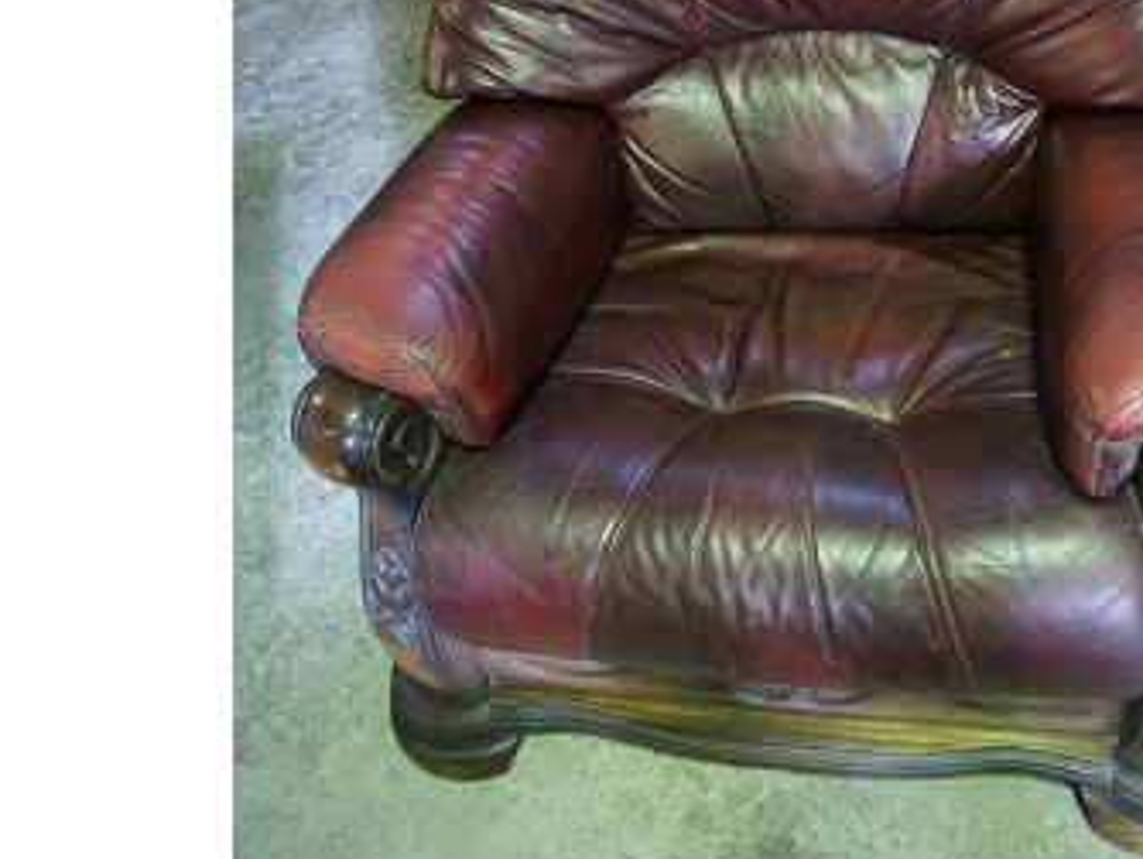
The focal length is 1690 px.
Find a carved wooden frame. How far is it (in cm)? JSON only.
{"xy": [795, 727], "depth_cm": 154.9}
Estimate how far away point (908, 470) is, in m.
1.422
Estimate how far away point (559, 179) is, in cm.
163.1
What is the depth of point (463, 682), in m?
1.592
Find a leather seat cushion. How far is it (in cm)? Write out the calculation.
Pixel: (795, 480)
Edges: (460, 460), (1137, 515)
Apparent size = sqrt((1137 - 460)**2 + (515 - 460)**2) = 679 px
Physical size ~ 57.0 cm
Depth = focal length * physical size / apparent size = 1690 * 57.0 / 679 = 141.9 cm
